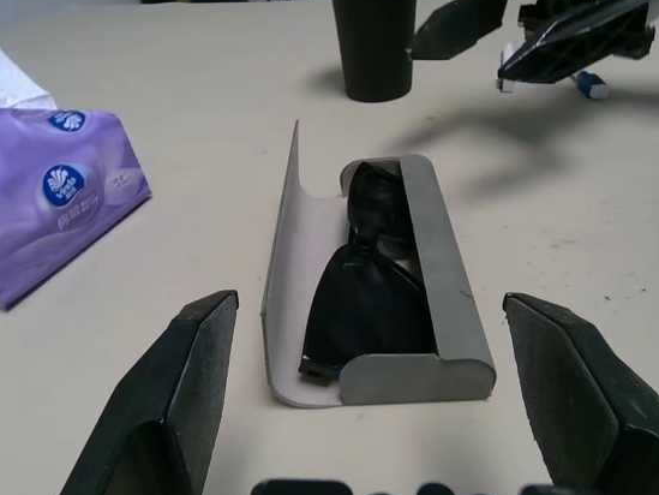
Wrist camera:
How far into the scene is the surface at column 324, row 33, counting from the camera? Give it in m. 0.613 m
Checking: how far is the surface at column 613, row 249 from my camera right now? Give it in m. 0.233 m
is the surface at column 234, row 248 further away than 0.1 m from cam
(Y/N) Y
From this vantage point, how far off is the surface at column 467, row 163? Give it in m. 0.314 m
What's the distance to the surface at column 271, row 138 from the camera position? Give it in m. 0.380 m
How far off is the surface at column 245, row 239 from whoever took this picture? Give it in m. 0.277 m
